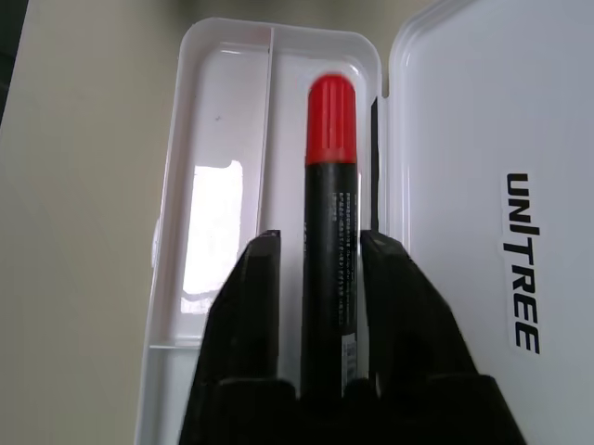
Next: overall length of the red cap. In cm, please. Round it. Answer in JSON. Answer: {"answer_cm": 3}
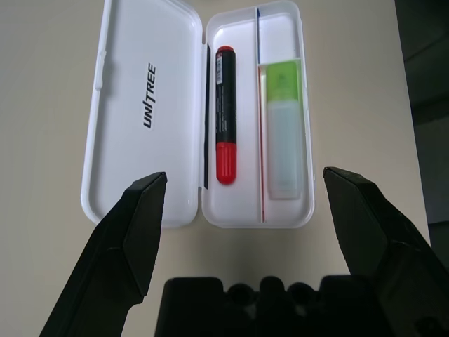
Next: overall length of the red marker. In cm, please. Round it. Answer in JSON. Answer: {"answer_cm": 12}
